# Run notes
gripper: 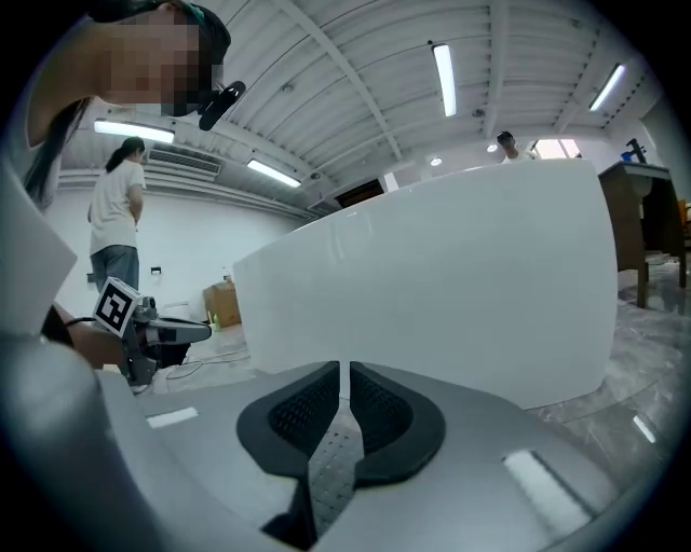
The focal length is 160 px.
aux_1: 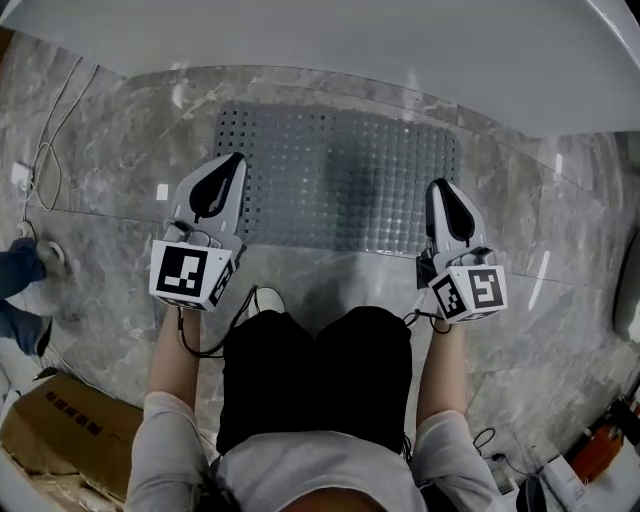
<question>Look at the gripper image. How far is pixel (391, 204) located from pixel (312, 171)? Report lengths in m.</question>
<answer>about 3.29m</answer>
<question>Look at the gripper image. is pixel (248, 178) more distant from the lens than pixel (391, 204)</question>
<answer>yes</answer>
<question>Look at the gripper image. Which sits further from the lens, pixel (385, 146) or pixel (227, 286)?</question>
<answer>pixel (385, 146)</answer>
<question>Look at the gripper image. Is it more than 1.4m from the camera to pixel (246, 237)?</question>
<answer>yes</answer>
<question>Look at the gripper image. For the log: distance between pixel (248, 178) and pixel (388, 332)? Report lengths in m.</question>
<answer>about 3.76m</answer>
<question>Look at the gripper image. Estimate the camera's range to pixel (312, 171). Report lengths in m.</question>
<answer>about 2.84m</answer>
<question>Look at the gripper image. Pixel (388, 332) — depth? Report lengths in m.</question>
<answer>about 0.36m</answer>
